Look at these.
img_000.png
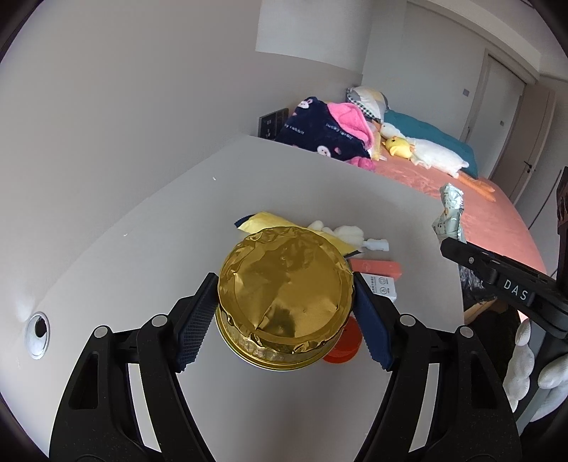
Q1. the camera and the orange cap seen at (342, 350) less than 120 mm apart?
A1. no

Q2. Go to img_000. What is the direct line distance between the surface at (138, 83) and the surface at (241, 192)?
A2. about 232 mm

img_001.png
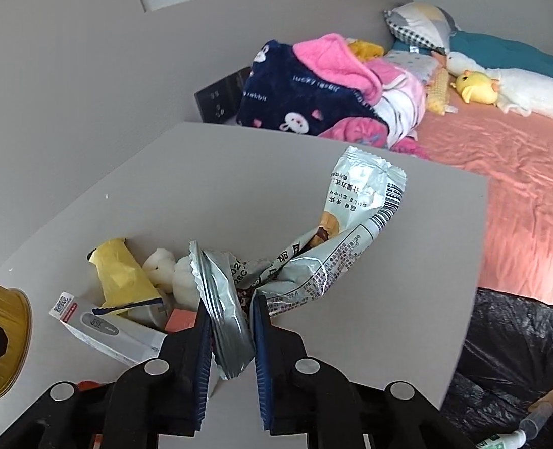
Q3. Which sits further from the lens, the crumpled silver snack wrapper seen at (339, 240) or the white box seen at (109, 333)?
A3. the white box

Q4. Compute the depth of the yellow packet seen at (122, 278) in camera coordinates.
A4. about 218 mm

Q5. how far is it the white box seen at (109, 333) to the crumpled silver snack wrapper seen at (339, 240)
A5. about 172 mm

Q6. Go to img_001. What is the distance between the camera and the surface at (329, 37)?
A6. about 509 mm

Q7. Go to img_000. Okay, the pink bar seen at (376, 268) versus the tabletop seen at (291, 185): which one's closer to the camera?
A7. the pink bar

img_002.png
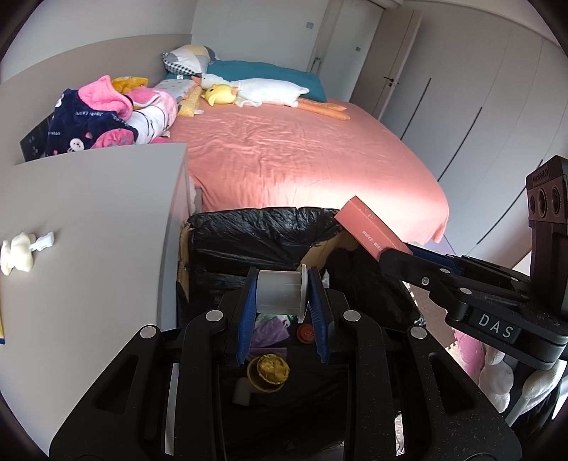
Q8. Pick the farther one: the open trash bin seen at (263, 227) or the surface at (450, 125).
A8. the surface at (450, 125)

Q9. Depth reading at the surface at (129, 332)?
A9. about 129 mm

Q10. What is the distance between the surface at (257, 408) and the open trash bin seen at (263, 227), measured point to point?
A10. about 352 mm

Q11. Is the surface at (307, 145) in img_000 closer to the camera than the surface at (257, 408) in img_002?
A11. no

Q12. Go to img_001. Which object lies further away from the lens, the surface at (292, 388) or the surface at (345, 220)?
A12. the surface at (345, 220)

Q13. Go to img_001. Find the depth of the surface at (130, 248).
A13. about 297 mm

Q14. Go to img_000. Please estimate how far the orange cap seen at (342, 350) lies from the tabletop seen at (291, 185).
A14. about 272 mm

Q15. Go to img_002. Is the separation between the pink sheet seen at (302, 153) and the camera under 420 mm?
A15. no

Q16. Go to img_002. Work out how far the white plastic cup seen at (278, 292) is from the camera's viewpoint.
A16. about 104 mm

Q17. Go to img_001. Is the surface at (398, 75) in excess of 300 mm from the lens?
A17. yes

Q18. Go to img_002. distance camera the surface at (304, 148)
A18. about 1008 mm

